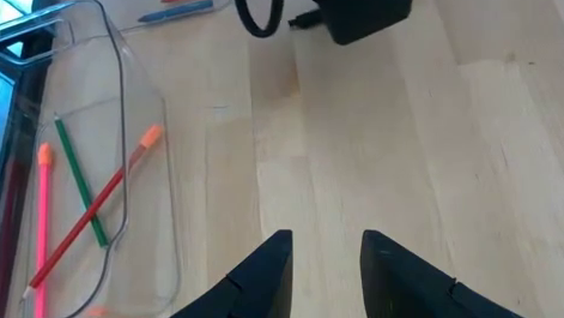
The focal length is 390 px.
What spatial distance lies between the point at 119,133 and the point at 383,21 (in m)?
0.28

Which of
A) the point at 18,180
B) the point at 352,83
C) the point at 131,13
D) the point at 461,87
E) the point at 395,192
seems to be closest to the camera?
the point at 395,192

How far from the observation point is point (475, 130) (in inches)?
12.24

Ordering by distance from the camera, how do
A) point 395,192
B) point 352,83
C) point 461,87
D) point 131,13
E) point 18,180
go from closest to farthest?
point 395,192
point 461,87
point 352,83
point 18,180
point 131,13

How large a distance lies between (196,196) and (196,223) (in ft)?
0.08

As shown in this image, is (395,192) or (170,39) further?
(170,39)

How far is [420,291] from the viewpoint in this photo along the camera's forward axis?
2.65 inches

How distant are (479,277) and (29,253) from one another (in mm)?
387

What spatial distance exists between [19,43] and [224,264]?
1.238 feet

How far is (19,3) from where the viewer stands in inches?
19.59

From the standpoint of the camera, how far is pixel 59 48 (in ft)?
1.55

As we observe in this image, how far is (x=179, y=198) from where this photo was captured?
1.146 ft

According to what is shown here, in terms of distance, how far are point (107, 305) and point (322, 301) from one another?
18.3cm

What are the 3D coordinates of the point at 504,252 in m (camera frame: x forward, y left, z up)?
(0.267, -0.159, -0.067)

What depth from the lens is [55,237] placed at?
0.36 metres

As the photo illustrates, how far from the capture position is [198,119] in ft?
1.25

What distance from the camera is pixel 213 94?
0.39 metres

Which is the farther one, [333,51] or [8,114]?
[8,114]

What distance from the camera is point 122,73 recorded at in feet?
1.42

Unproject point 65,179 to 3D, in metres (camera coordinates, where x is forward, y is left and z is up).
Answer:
(0.387, 0.214, -0.021)

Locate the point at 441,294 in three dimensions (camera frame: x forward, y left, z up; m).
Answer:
(0.066, -0.028, -0.024)

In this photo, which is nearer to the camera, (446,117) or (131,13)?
(446,117)

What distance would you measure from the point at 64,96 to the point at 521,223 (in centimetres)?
46.1
